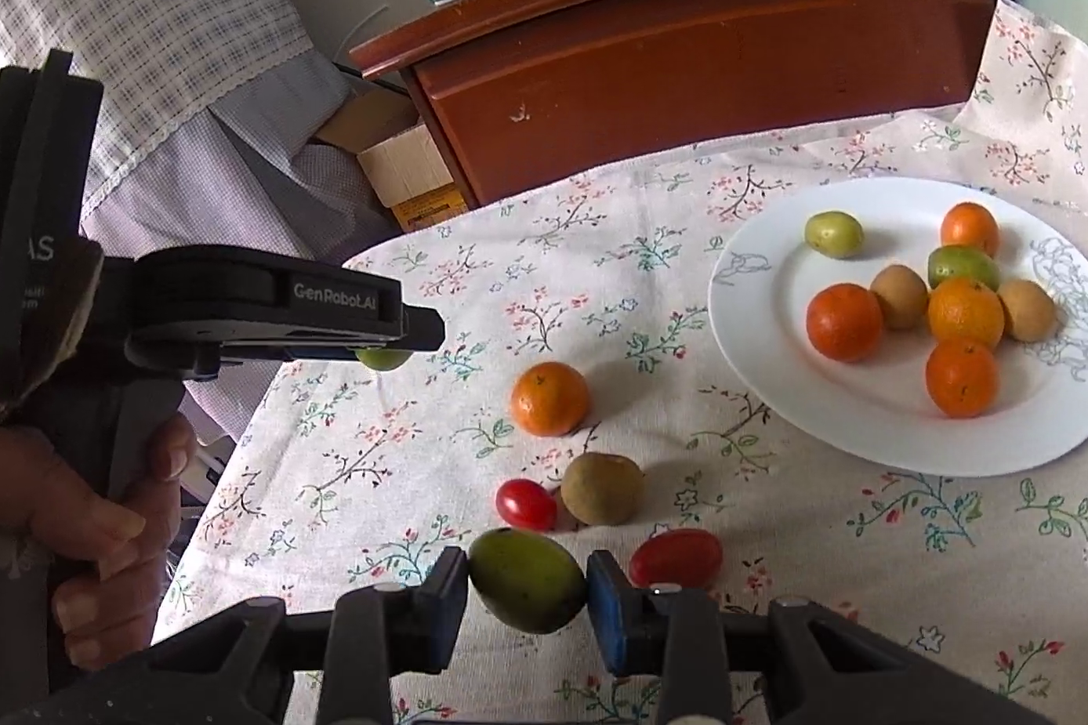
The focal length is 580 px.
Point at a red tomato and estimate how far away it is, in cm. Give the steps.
Pixel: (524, 505)
Edge pixels: (495, 499), (557, 508)
Span in pixels = sqrt((557 - 495)**2 + (508 - 499)**2) = 63 px
Physical span ~ 2.4 cm
Distance from the camera = focal length * physical span / span in pixels = 580 * 2.4 / 63 = 22.1 cm
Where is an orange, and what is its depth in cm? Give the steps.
Pixel: (551, 402)
Edge pixels: (510, 398), (589, 398)
Span in pixels = 589 - 510 = 79 px
Physical span ~ 3.4 cm
Distance from the camera = focal length * physical span / span in pixels = 580 * 3.4 / 79 = 25.0 cm
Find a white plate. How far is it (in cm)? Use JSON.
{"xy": [873, 409], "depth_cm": 18.9}
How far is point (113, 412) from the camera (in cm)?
13.5
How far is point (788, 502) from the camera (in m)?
0.19
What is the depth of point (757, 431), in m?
0.22
